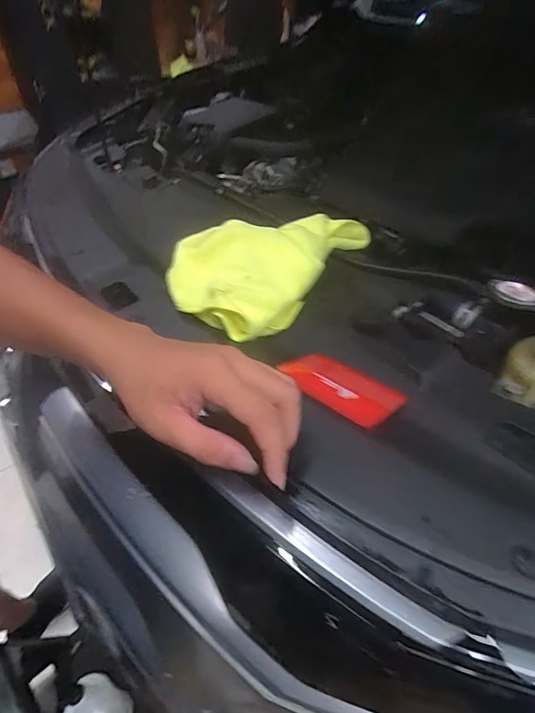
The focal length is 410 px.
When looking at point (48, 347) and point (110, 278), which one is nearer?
point (48, 347)

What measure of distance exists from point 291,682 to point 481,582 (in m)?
0.141

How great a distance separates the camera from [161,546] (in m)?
0.342

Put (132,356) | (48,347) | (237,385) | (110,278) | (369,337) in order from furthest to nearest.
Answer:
1. (110,278)
2. (369,337)
3. (48,347)
4. (132,356)
5. (237,385)

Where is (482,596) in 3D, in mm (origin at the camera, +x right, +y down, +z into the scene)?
(125, 140, 236)

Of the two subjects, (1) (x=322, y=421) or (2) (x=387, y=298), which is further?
(2) (x=387, y=298)

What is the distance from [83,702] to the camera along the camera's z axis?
0.699 m

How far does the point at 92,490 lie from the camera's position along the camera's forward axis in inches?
15.39

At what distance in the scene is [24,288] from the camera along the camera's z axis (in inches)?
13.23

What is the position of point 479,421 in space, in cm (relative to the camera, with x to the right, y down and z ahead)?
(17.9, 5.5, 34.8)

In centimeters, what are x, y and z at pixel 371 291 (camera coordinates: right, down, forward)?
(12.4, -7.8, 49.2)

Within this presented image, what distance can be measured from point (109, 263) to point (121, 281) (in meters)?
0.042

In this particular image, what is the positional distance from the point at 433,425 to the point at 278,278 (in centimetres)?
21.8

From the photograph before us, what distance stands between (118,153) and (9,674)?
1040 millimetres

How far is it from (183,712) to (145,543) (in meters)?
0.134

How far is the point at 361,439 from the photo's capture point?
0.326 metres

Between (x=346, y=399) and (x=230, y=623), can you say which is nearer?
(x=230, y=623)

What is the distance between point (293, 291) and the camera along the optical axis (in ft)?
1.475

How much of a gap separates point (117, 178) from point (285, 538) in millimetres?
794

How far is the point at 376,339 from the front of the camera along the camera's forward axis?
1.406 feet

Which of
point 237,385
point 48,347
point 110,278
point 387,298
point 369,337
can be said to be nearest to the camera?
point 237,385

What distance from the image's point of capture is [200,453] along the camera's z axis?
26.7 cm

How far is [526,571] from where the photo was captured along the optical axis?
0.783ft
